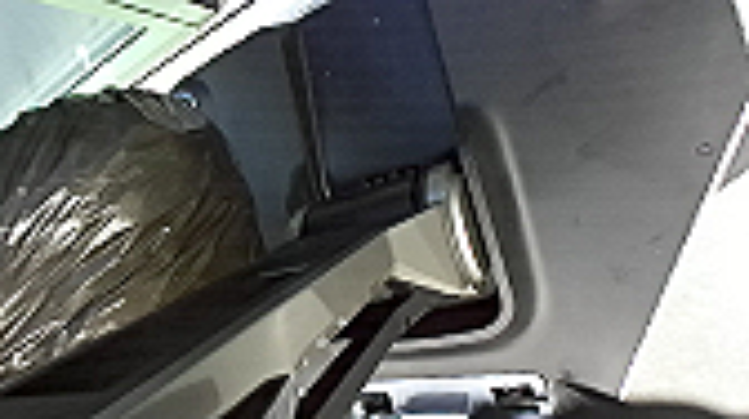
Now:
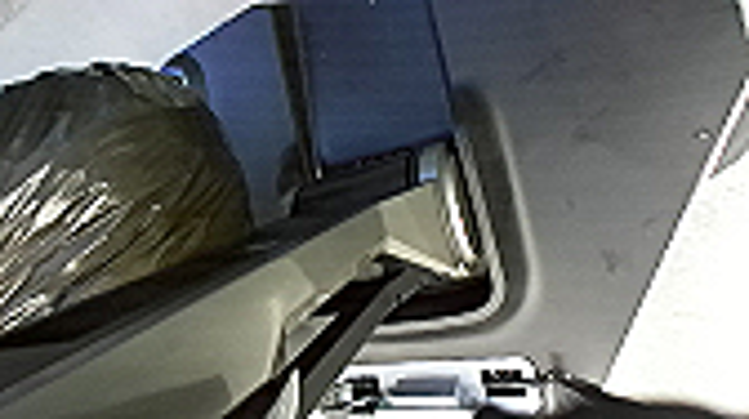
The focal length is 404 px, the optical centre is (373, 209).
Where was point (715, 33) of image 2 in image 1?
[716, 51]
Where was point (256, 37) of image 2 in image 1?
[264, 59]
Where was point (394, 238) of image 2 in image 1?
[403, 265]
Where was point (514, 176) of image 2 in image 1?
[520, 194]
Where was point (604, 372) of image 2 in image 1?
[617, 384]
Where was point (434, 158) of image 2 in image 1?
[441, 178]
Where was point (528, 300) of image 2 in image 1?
[537, 318]
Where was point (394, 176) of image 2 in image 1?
[400, 196]
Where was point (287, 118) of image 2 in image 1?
[295, 138]
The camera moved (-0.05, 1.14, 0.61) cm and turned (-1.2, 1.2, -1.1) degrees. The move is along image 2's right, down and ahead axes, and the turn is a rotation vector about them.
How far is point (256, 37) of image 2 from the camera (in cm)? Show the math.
In image 1: (264, 59)
Lens distortion: small
Without the rotation = (264, 59) rotated by (1.2, -1.2, 1.1) degrees = (257, 46)
Parallax in y = 46 - 37 = 9 px, too small to triangulate
Depth: about 51.7 cm
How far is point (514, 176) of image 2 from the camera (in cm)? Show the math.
In image 1: (520, 194)
Lens distortion: small
Without the rotation = (520, 194) rotated by (1.2, -1.2, 1.1) degrees = (511, 188)
Parallax in y = 188 - 176 = 12 px
Pixels from centre = 188 - 209 = -21 px
Depth = (focal length * move down - pixels from centre * move ahead) / parallax = (404 * 1.14 - (-21) * 0.61) / 12 = (460.56 - (-12.81)) / 12 = 473.37 / 12 = 39.4 cm
